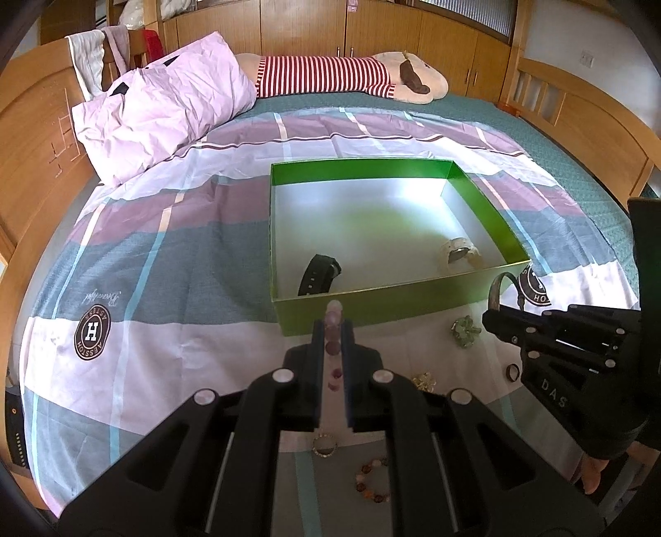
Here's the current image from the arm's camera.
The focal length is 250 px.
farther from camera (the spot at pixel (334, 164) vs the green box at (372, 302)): The spot at pixel (334, 164)
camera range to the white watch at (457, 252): 27.8 centimetres
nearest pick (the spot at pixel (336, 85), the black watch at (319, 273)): The black watch at (319, 273)
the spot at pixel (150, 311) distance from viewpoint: 24.5 centimetres
